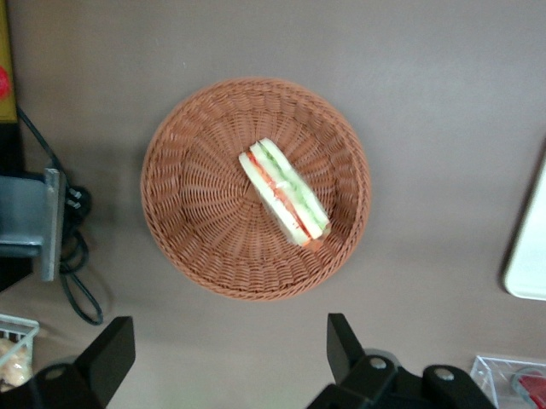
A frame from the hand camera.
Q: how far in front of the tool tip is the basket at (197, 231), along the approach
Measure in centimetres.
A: 31.8
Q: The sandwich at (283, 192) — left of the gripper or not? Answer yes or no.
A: no
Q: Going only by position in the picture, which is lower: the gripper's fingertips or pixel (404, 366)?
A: pixel (404, 366)
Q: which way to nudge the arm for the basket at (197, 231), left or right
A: left
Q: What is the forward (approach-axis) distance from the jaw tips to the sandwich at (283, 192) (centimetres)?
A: 22.4
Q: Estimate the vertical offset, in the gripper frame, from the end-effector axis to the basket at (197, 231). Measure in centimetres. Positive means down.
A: 3.3
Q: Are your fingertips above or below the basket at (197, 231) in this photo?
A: below
